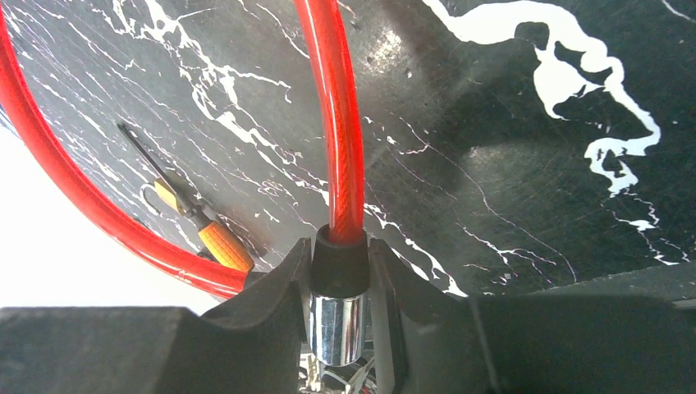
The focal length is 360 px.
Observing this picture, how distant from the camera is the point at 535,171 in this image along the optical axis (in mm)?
130

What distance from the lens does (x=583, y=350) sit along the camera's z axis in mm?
32

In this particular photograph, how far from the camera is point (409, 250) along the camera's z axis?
0.687 feet

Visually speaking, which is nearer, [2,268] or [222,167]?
[222,167]

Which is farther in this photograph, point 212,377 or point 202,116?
point 202,116

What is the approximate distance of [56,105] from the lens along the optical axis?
403mm

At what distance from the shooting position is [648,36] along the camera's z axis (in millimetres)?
88

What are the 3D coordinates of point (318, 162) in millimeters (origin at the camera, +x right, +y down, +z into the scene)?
(-17, -22, 200)

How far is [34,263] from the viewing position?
662 mm

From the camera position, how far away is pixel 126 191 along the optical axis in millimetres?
490

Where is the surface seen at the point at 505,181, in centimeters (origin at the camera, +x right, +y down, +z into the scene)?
(6.2, -0.7, 14.0)

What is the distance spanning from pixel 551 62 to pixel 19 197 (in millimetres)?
918

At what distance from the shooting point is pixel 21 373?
1.18 inches

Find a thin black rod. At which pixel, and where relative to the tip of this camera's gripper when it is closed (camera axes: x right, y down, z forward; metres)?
(148, 158), offset (-0.185, -0.058, 0.193)

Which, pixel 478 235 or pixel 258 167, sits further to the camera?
pixel 258 167

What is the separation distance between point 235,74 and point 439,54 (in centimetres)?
11.4

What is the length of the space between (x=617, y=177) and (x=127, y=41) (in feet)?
0.88

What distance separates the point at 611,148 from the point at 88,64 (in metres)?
0.35
